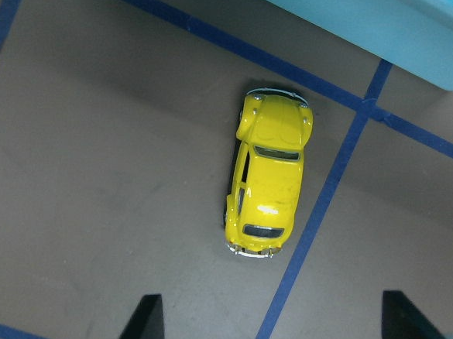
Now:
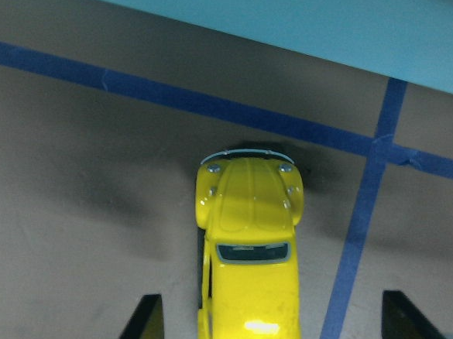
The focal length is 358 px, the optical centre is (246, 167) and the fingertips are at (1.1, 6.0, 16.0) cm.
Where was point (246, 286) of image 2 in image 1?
[270, 172]
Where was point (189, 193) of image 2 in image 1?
[233, 115]
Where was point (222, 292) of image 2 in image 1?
[255, 173]
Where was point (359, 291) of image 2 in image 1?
[335, 203]
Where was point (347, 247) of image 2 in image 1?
[332, 171]
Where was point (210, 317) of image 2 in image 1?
[241, 193]
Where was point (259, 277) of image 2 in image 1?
[279, 168]
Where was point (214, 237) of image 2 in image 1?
[252, 141]
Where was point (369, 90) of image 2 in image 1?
[366, 65]
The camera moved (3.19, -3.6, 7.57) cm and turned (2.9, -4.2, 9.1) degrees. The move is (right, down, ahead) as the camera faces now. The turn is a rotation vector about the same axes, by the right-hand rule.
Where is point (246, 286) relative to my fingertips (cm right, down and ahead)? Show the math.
Same point in image 1: (270, 172)
Lens distortion: small
With the camera's turn undone = (270, 172) rotated by (-2.9, 4.2, -9.1) degrees = (298, 184)
Disparity in y = 184 - 286 = -102 px
Pixels from centre = 184 - 167 = 17 px
Depth = (focal length * move down - pixels from centre * move ahead) / disparity = (358 * (-3.6) - 17 * 7.57) / (-102) = (-1288.8 - 128.69) / (-102) = -1417.49 / (-102) = 13.9 cm
Right of the camera = (x - centre x) * depth / focal length = (246 - 246) * 13.9 / 358 = 0.0 cm
Down from the camera = (y - centre y) * depth / focal length = (286 - 167) * 13.9 / 358 = 4.6 cm
From the fingertips = (right, down, depth) - fingertips = (0.0, 4.6, 13.9) - (1.1, 6.0, 16.0) = (-1.1, -1.4, -2.1) cm
Would the fingertips close on that exact spot? maybe
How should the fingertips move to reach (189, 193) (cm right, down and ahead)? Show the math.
Same point in image 1: (233, 115)
Lens distortion: small
With the camera's turn undone = (233, 115) rotated by (-2.9, 4.2, -9.1) degrees = (253, 134)
Disparity in x = 253 - 189 = 64 px
Pixels from centre = 253 - 246 = 7 px
Depth = (focal length * move right - pixels from centre * move ahead) / disparity = (358 * 3.19 - 7 * 7.57) / 64 = (1142.02 - 52.99) / 64 = 1089.03 / 64 = 17.0 cm
Right of the camera = (x - centre x) * depth / focal length = (189 - 246) * 17.0 / 358 = -2.7 cm
Down from the camera = (y - centre y) * depth / focal length = (193 - 167) * 17.0 / 358 = 1.2 cm
From the fingertips = (right, down, depth) - fingertips = (-2.7, 1.2, 17.0) - (1.1, 6.0, 16.0) = (-3.8, -4.8, 1.0) cm
Would the fingertips close on that exact spot? no
